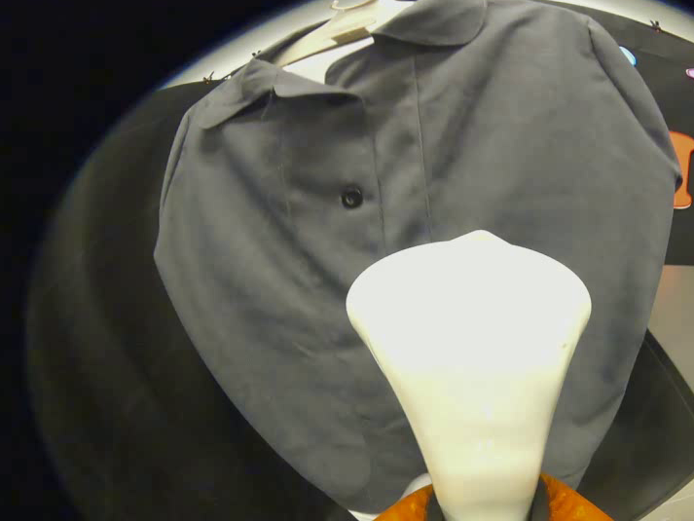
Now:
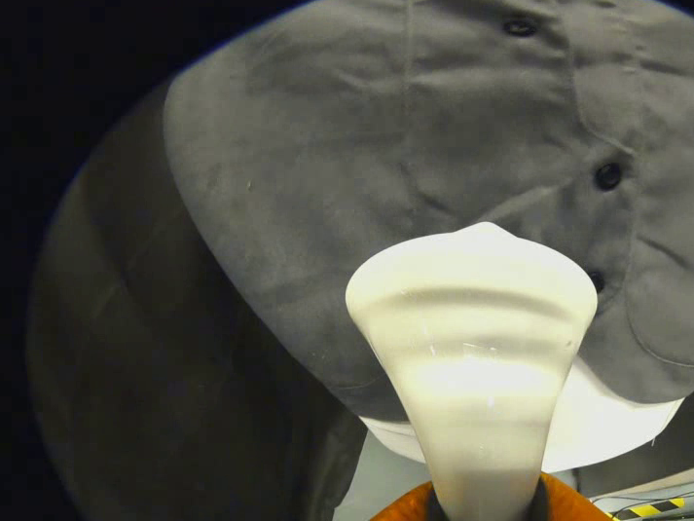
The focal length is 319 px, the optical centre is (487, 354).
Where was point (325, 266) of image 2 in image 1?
[301, 412]
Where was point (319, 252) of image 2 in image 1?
[298, 405]
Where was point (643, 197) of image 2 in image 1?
hidden
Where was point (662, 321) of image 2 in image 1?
hidden
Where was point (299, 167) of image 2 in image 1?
[281, 366]
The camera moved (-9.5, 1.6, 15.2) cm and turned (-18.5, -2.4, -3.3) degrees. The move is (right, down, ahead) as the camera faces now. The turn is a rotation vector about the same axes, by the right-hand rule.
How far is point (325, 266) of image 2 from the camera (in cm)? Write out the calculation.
Same point in image 1: (301, 412)
Lens distortion: too large to triangulate
Estimated depth ~ 14.8 cm
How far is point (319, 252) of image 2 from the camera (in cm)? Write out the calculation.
Same point in image 1: (298, 405)
Lens distortion: too large to triangulate
Estimated depth ~ 14.0 cm
